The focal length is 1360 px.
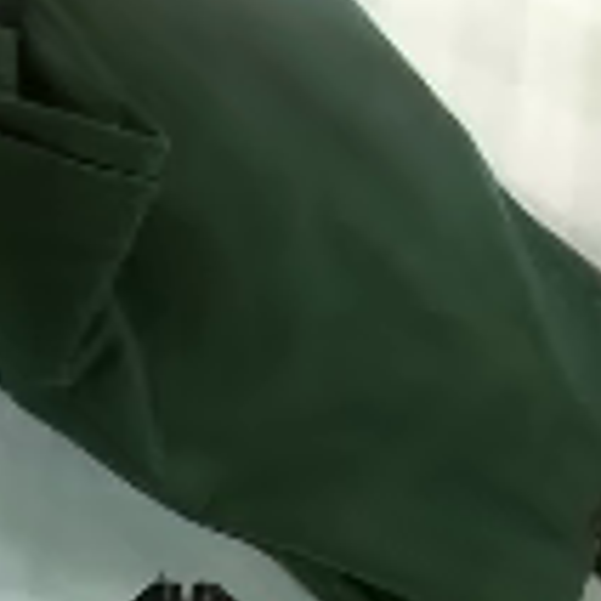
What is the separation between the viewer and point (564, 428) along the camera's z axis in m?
0.474

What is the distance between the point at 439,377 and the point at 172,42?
136 millimetres

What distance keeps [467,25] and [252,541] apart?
0.220m

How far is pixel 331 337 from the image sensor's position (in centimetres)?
41.0

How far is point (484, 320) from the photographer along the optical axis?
1.455 feet

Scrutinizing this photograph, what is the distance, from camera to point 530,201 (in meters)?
0.537

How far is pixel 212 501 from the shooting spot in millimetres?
396

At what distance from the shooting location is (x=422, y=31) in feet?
1.649

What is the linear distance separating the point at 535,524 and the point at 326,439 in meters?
0.098

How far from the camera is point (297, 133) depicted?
15.79 inches

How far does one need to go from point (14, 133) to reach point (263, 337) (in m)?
0.113

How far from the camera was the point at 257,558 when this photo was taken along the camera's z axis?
17.00 inches

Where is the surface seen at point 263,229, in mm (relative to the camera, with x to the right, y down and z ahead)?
(-11, -20, 392)

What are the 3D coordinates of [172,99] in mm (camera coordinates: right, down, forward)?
(-35, -55, 375)

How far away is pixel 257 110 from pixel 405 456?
12.0 centimetres

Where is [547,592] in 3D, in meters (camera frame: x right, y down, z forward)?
(0.085, 0.101, 0.471)

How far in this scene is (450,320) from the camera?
0.435 m

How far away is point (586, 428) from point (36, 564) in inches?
8.10
